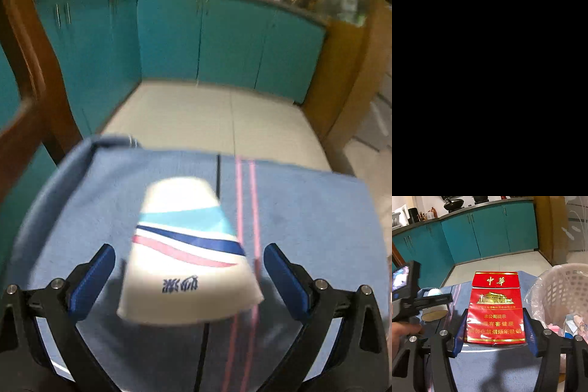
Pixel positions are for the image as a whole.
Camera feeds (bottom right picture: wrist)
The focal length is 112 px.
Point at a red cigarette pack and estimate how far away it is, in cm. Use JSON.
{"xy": [495, 310], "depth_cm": 10.7}
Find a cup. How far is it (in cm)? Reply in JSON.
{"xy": [435, 312], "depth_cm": 24.5}
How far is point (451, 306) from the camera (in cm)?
29.3
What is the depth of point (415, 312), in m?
0.137
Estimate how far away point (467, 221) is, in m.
1.260
